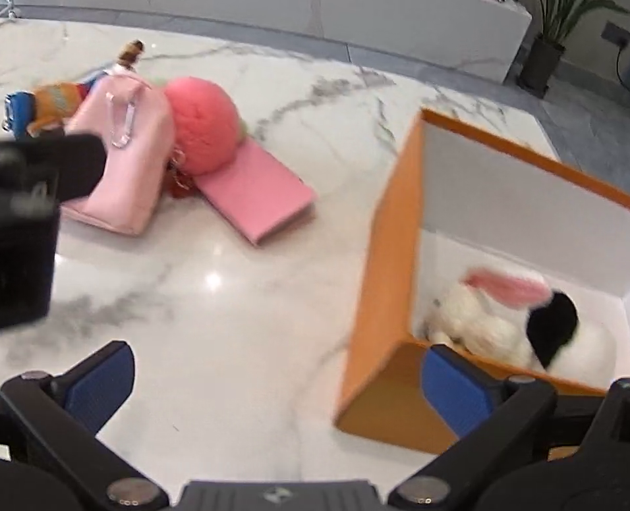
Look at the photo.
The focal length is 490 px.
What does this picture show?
A gripper is held over a white marble-patterned surface with a pink pouch, a fluffy pink ball and a flat pink item on one side, and an open orange box with soft fluffy things inside on the other.
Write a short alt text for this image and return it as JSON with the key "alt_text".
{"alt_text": "Gripper camera view of a marble-patterned surface with pink items on the left and an open orange box on the right"}
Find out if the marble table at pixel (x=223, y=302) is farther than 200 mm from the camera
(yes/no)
yes
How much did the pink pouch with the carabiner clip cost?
The photo doesn't show what the pouch cost, so I can't tell.
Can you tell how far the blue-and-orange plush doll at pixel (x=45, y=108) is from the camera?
374 mm
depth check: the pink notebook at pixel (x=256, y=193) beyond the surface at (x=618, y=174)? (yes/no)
no
